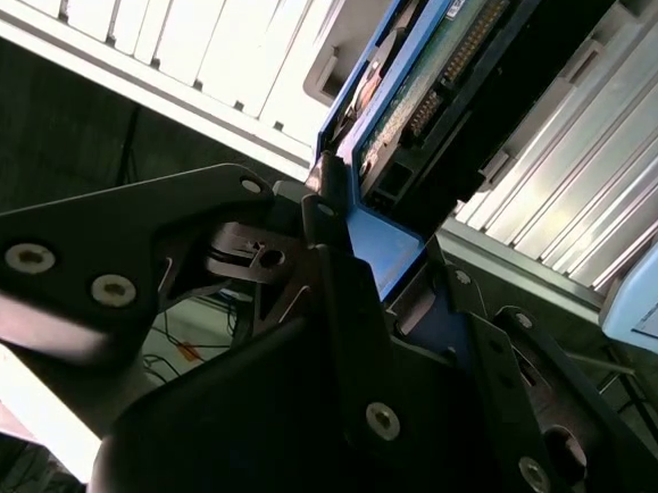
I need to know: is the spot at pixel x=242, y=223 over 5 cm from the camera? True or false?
True
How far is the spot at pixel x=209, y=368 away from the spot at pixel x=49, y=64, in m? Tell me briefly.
Between the spot at pixel x=209, y=368 and the spot at pixel x=49, y=64, the distance is 1.433 m.
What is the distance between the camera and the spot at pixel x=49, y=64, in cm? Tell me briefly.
From the lens, the spot at pixel x=49, y=64 is about 119.4 cm away.
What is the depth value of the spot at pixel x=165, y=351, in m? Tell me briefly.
The range from the camera to the spot at pixel x=165, y=351 is 1.547 m.
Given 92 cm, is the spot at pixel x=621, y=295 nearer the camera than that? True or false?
True
